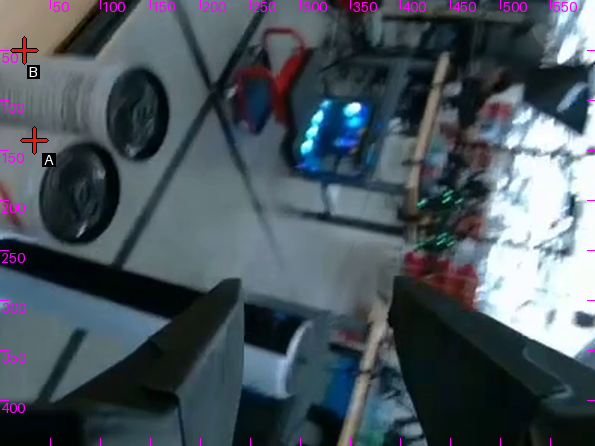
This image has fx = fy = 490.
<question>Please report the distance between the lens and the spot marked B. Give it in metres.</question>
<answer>roughly 0.36 m</answer>
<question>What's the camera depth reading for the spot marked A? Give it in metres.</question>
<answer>roughly 0.22 m</answer>
